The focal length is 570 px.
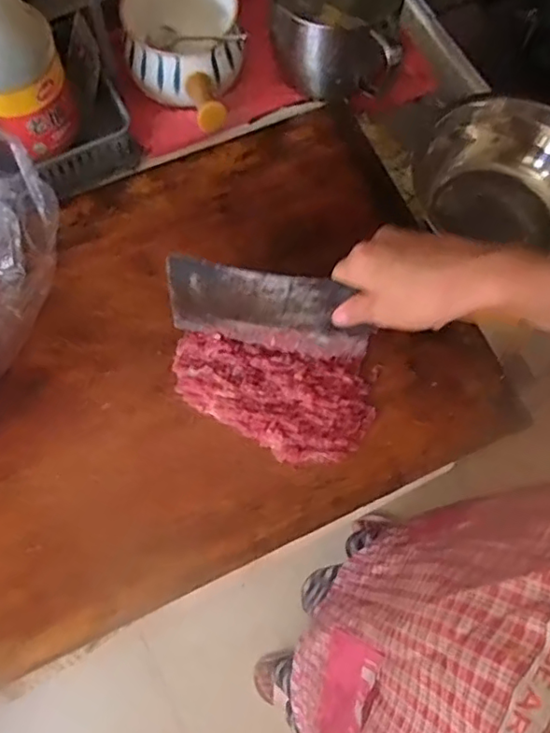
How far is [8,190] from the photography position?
50.7 cm

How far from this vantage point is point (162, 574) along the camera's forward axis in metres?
0.442

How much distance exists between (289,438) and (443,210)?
424 mm

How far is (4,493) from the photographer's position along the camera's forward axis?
0.445 meters

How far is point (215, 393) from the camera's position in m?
0.489

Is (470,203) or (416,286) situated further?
(470,203)

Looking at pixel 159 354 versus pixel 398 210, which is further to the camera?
pixel 398 210

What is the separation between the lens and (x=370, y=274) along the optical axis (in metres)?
0.387

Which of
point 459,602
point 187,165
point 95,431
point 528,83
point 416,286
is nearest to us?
point 459,602

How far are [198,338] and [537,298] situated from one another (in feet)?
0.893

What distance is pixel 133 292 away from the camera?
1.699 feet

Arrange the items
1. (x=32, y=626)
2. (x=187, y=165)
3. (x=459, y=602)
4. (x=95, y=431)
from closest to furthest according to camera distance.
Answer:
(x=459, y=602)
(x=32, y=626)
(x=95, y=431)
(x=187, y=165)

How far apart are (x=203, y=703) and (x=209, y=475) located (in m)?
0.990

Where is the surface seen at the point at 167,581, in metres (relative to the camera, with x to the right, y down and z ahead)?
(-0.089, 0.176, 0.439)

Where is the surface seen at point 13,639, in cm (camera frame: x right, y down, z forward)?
(-20.5, 21.4, 41.0)

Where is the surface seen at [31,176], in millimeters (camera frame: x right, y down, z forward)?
(-210, -158, 498)

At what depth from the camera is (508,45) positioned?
71.5 cm

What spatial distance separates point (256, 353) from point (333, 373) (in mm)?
70

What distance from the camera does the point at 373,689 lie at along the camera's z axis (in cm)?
41.5

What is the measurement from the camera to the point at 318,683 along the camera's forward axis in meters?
0.610

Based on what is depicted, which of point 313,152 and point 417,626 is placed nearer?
point 417,626

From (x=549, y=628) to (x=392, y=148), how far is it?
0.515 meters

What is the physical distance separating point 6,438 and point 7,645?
166 millimetres
